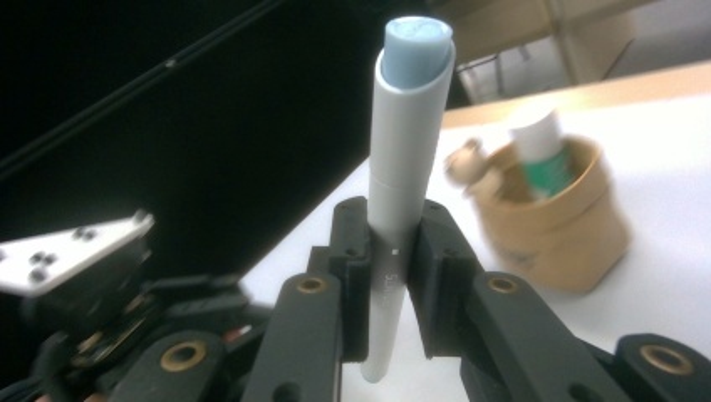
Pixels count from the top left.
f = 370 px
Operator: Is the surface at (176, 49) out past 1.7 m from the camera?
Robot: Nope.
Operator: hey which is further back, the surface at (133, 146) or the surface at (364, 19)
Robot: surface at (364, 19)
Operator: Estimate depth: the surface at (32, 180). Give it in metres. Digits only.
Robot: 0.956
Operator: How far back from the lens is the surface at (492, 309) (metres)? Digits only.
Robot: 0.063
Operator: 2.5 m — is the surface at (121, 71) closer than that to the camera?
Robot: Yep.
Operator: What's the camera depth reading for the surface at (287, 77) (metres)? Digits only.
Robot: 1.193
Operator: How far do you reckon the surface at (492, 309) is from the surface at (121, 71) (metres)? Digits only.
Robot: 1.256
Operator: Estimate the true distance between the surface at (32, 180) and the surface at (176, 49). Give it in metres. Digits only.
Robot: 0.527
